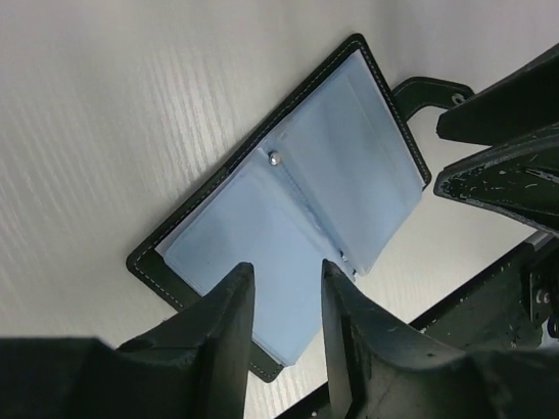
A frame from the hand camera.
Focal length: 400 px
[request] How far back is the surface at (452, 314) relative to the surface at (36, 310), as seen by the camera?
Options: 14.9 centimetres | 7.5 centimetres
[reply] 14.9 centimetres
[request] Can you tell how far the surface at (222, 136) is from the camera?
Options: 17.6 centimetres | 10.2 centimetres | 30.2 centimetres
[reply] 17.6 centimetres
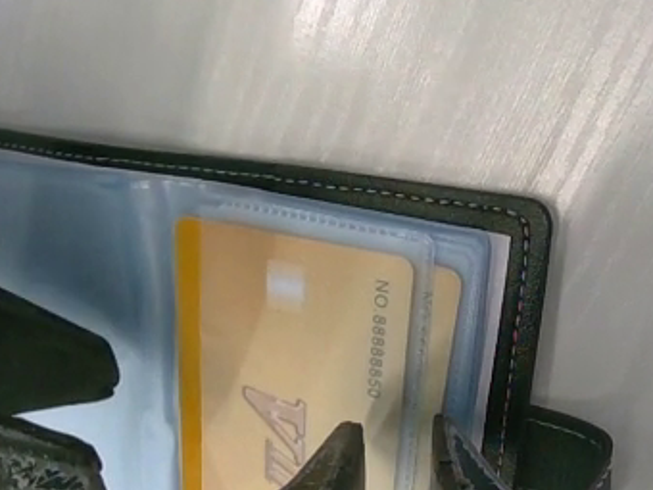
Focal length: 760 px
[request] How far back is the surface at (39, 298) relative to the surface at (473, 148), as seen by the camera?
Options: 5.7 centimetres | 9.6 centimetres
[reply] 5.7 centimetres
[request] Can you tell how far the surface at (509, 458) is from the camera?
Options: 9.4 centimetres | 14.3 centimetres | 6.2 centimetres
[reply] 14.3 centimetres
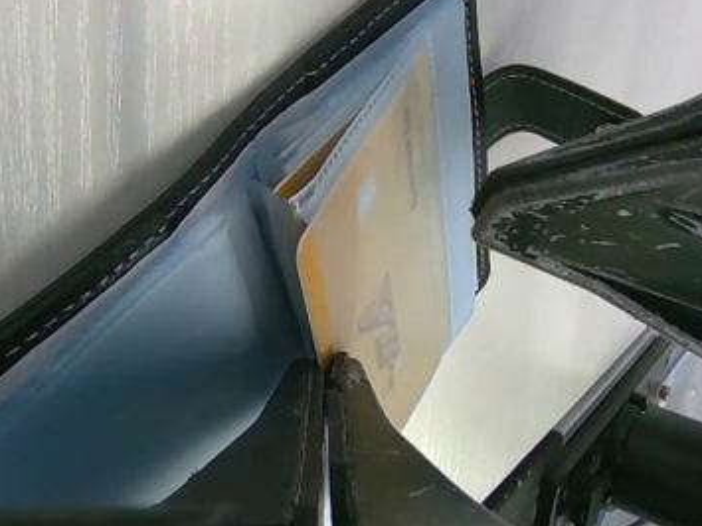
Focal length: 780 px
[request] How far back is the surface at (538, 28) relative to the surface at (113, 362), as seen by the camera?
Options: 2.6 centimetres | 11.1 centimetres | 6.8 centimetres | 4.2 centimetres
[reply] 11.1 centimetres
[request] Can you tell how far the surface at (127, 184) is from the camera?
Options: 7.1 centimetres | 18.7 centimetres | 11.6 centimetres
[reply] 11.6 centimetres
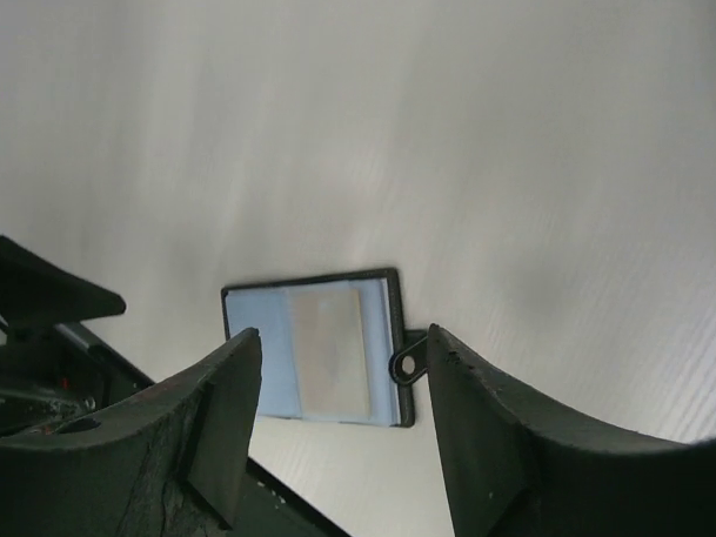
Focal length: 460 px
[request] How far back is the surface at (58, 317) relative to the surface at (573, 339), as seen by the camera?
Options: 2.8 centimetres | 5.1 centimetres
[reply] 5.1 centimetres
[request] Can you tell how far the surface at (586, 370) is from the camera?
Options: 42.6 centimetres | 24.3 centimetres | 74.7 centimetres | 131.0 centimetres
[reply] 24.3 centimetres
